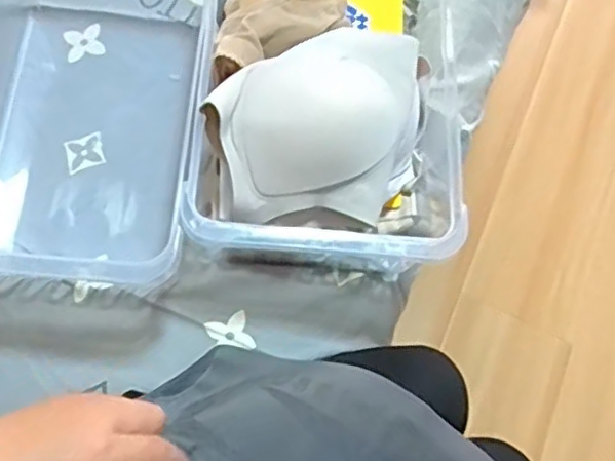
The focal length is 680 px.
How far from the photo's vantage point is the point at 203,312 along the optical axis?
0.612 m

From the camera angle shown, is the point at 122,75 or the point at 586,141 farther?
the point at 586,141

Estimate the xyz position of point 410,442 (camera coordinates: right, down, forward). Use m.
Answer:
(0.078, 0.160, 0.520)

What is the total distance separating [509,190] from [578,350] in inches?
11.53

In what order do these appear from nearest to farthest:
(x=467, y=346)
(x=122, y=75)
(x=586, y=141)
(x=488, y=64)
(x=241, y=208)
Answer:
(x=241, y=208)
(x=122, y=75)
(x=488, y=64)
(x=467, y=346)
(x=586, y=141)

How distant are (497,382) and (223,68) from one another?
28.18 inches

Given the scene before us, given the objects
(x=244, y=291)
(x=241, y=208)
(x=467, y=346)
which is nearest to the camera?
(x=241, y=208)

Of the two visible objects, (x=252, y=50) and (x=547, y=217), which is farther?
(x=547, y=217)

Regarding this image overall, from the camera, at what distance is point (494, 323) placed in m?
1.120

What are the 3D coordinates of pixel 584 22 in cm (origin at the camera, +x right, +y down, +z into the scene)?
(55.0, -41.4, 134.3)

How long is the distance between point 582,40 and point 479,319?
0.616 metres

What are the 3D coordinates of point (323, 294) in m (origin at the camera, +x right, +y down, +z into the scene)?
(0.015, 0.059, 0.633)

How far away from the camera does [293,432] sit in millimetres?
497

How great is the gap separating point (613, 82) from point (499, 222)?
40.2 cm

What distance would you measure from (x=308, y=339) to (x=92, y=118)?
30.8 centimetres

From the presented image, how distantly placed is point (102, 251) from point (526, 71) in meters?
0.946

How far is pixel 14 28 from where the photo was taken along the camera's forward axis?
2.278 feet

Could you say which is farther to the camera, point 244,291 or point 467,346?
point 467,346

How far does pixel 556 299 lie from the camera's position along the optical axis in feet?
3.772

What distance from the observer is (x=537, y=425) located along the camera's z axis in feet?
3.459

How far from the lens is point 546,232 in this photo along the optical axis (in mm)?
1191

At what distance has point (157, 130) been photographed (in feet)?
2.202

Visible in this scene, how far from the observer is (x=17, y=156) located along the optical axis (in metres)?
0.654
